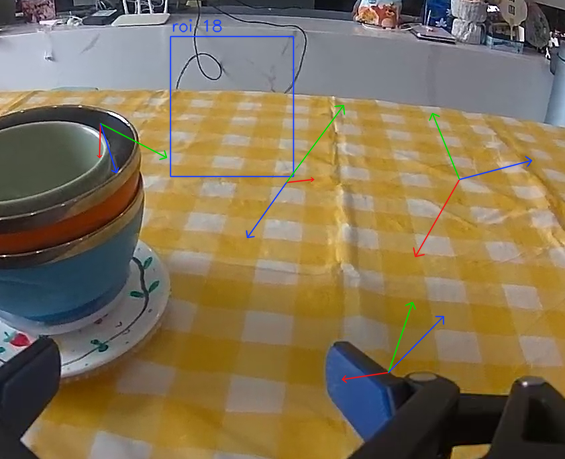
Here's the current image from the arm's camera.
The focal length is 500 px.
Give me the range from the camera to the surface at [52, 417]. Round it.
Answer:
It's roughly 23 cm from the lens.
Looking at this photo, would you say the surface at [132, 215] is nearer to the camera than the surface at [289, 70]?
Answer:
yes
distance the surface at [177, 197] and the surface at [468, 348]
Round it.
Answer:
Approximately 26 cm.
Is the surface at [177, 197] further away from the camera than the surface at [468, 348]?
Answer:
yes
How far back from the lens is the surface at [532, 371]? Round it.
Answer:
The depth is 28 cm.
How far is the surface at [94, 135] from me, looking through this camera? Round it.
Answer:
About 26 cm from the camera.
